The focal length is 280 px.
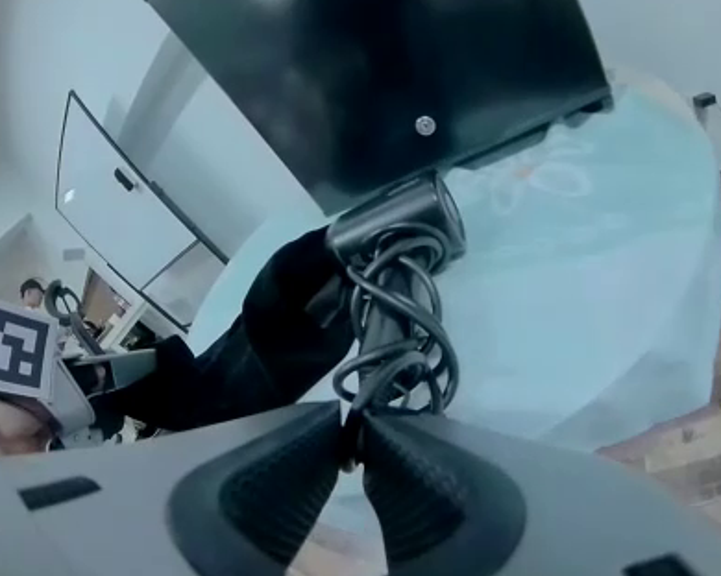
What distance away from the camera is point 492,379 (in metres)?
0.15

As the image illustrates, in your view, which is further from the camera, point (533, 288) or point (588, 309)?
point (533, 288)

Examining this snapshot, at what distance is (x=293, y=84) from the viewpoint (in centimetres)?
27.3

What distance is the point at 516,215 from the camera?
0.22m

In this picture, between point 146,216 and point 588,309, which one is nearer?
point 588,309

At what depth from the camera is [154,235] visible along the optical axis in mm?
1179

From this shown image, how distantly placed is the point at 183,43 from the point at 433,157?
1.216 feet

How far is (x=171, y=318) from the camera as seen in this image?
6.376 ft

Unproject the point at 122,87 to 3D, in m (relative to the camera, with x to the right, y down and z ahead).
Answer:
(-1.006, -0.827, 0.767)

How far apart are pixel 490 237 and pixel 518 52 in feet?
0.62

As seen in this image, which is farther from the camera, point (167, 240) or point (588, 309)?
point (167, 240)

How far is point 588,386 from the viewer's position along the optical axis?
0.12m

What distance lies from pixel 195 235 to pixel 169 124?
581mm

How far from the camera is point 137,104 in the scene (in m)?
0.85

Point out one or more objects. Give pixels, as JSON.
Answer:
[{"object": "hair dryer", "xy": [389, 216]}, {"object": "bag", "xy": [256, 335]}, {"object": "cord", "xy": [435, 327]}]

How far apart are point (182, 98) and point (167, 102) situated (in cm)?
10.2

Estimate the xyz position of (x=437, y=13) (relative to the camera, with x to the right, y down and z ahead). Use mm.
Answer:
(75, -256, 187)

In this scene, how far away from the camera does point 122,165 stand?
881 mm
